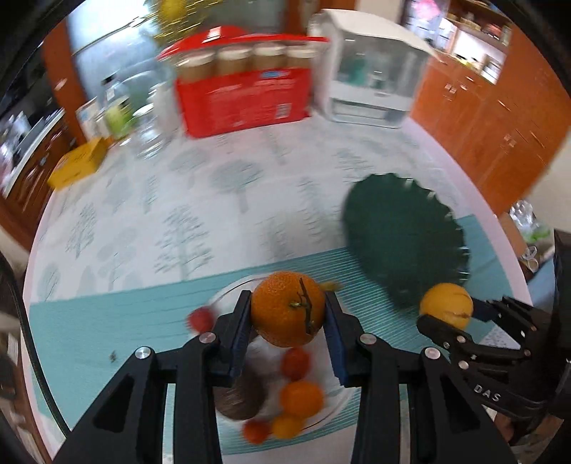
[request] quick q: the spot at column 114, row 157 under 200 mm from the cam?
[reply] No.
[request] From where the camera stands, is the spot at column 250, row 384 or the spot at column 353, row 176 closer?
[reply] spot at column 250, row 384
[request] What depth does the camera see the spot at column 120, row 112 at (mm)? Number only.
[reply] 345
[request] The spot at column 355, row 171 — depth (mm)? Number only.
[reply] 386
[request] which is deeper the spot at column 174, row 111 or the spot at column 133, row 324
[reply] spot at column 174, row 111
